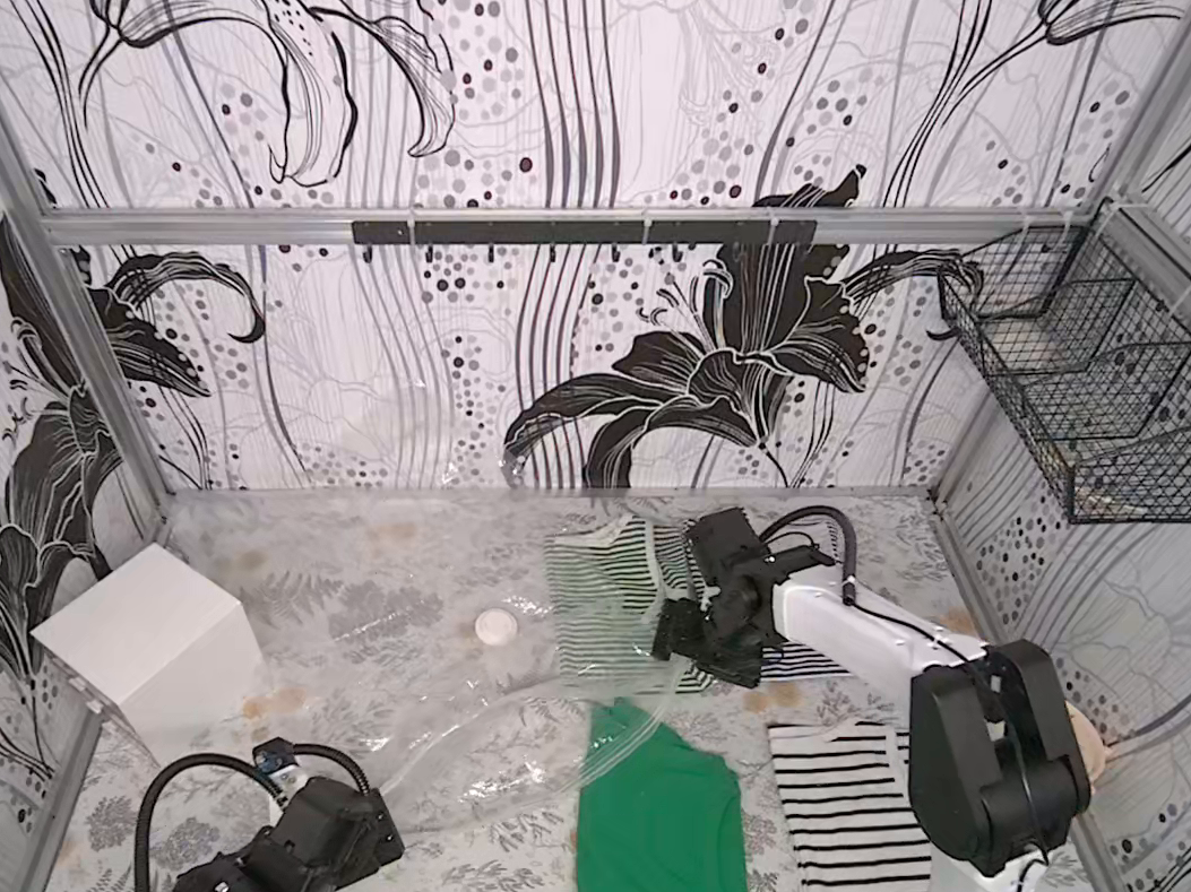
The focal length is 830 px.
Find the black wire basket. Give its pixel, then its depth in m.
(1123, 365), 0.918 m
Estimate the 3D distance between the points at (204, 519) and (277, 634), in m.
0.255
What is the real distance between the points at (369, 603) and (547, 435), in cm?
35.3
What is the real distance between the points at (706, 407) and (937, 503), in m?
0.399
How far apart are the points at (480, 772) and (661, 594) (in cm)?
33.7
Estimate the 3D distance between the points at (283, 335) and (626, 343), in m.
0.446
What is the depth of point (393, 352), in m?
1.096
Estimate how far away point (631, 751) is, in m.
0.941
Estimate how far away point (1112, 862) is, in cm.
93.1
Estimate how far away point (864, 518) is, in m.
1.209
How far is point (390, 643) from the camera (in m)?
1.065
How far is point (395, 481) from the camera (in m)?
1.263
